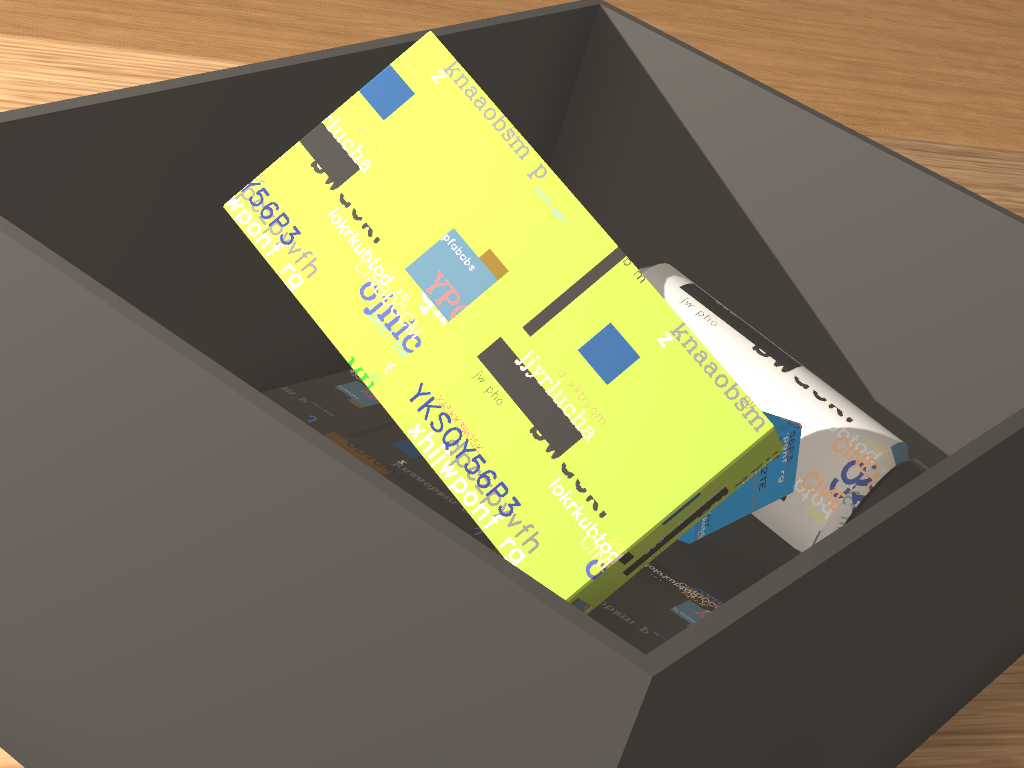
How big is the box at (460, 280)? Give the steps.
Physical span ≈ 18.4 cm
Opposite edges: (325, 120), (677, 537)
Apparent span = √((677 - 325)² + (537 - 120)²) = 546 px
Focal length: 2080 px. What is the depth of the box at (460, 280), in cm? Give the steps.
Depth = focal length · physical span / apparent span = 2080 · 18.4 / 546 = 70.1 cm
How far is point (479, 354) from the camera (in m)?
0.676
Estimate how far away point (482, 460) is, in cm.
66.9
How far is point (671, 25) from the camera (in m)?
3.697
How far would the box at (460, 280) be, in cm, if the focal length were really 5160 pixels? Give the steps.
Depth = focal length · physical span / apparent span = 5160 · 18.4 / 546 = 173.9 cm
